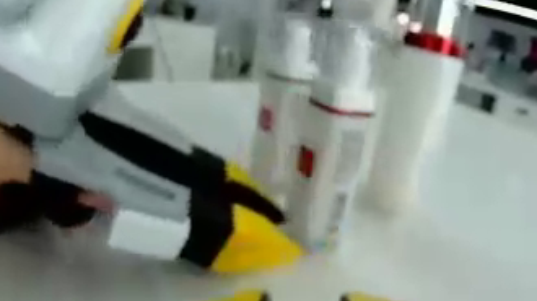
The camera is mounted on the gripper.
[request] teleop here, will the small bottle at (339, 111) fit between the pads at 0.7 inches open? Reply YES or NO.
[reply] NO
[request] What is the longest dimension of the small bottle at (339, 111) in inches? No need to be exact.
[reply] About 5 inches
